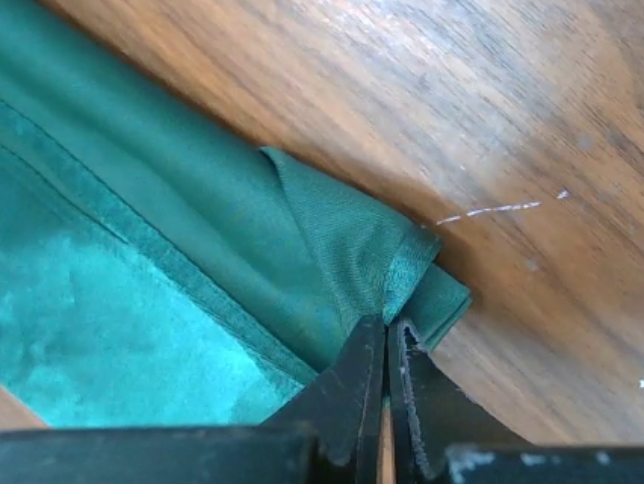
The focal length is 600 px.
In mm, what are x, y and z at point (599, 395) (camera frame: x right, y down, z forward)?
(72, 40, 146)

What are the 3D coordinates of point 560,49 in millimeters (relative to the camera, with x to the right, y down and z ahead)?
(50, -41, 122)

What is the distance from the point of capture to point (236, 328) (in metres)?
0.20

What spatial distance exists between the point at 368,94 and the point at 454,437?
97 mm

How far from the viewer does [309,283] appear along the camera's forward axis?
0.570 ft

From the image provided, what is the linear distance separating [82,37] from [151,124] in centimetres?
3.8

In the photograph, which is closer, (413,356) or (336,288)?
(413,356)

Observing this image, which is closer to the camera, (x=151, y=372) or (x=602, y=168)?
(x=602, y=168)

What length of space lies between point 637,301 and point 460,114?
6.1 cm

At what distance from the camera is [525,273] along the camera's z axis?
0.473 ft

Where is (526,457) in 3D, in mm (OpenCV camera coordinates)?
(11, 12, 32)

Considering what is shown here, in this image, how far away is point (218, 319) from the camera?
7.87 inches

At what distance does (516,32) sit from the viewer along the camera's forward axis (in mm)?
125

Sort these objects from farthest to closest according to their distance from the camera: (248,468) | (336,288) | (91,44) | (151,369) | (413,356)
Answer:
(151,369)
(91,44)
(336,288)
(413,356)
(248,468)

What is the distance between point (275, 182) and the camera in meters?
0.17

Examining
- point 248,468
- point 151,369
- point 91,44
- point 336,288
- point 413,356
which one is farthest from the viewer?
point 151,369

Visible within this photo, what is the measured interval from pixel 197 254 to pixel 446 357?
0.09m

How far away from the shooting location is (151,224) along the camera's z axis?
0.20 m

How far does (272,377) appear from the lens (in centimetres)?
19.7

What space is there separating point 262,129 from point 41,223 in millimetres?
110

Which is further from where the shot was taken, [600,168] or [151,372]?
[151,372]

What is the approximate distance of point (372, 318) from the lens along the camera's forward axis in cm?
14.3

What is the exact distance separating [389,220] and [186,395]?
0.373ft
